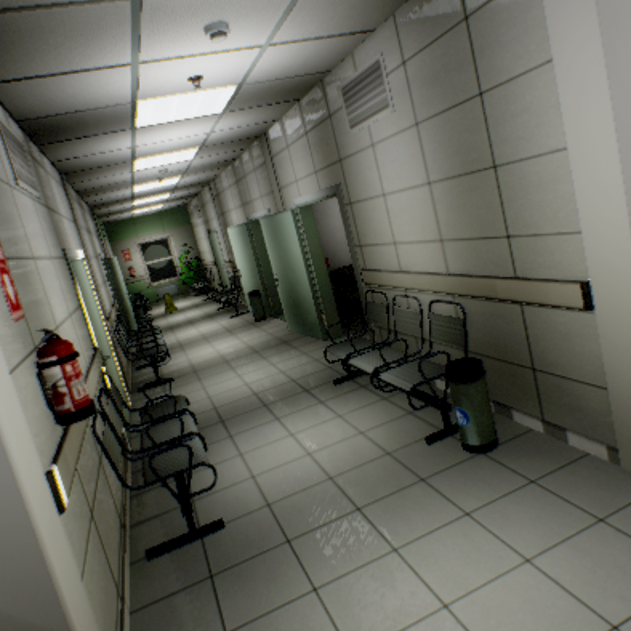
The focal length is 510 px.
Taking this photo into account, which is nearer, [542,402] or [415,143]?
[542,402]

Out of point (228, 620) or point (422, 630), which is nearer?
point (422, 630)

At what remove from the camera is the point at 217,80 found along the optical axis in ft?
14.7

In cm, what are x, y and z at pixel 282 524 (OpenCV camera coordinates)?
(-22, 139, 351)

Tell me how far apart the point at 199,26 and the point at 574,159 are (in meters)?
2.44

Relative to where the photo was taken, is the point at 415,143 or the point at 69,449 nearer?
the point at 69,449

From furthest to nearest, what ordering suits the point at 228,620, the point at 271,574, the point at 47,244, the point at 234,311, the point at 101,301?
the point at 234,311, the point at 101,301, the point at 47,244, the point at 271,574, the point at 228,620

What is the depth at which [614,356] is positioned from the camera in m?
2.98

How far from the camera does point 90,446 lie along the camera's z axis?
11.2 ft

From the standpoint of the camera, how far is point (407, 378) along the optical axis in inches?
166

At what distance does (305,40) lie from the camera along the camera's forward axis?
402 centimetres

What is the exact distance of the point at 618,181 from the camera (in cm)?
260

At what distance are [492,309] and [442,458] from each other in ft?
3.86

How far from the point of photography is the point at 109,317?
750 cm

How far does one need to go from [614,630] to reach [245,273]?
986 centimetres

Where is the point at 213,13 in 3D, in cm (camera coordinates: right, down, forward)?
(-63, -189, 309)

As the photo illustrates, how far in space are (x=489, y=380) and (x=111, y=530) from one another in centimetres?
301

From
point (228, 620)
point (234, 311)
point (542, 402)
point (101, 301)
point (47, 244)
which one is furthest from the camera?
point (234, 311)

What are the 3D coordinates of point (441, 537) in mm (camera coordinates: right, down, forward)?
(718, 1256, 3003)

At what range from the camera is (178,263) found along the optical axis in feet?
63.2

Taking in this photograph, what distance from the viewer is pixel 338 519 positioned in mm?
3406

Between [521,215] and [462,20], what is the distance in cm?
134

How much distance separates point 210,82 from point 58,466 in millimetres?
3545
